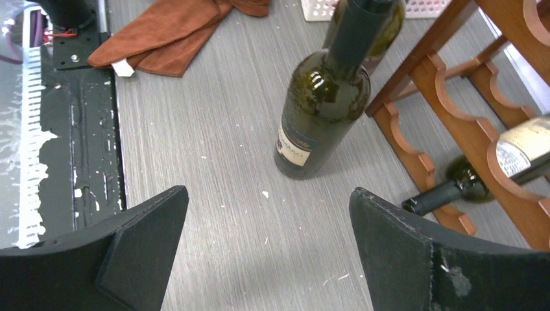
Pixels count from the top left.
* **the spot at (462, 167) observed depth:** 38.5 cm.
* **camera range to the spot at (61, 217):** 37.0 cm.
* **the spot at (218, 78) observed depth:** 46.3 cm.
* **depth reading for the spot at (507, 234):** 40.9 cm.
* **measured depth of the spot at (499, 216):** 41.7 cm.
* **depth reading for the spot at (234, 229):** 38.5 cm.
